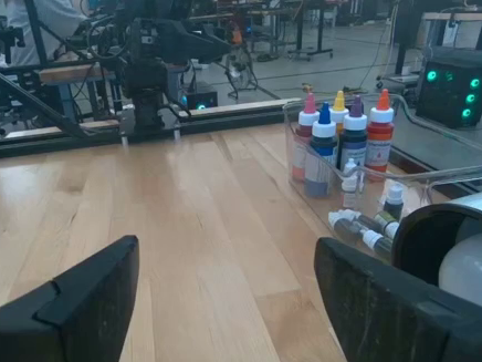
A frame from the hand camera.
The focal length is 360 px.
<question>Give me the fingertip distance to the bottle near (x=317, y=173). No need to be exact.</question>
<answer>The fingertips are 15 inches from the bottle near (x=317, y=173).</answer>
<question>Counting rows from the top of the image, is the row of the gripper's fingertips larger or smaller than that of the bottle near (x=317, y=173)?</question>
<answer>The row number is larger for the gripper's fingertips.</answer>
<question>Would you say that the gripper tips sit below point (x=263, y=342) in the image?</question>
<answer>No.</answer>
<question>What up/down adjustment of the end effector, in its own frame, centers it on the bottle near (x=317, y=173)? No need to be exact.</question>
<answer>The TCP, moving up or down in the gripper frame to center on the bottle near (x=317, y=173), needs to go 3 inches down.</answer>
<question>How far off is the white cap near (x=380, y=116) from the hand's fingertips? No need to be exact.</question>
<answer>My estimate: 17 inches.</answer>
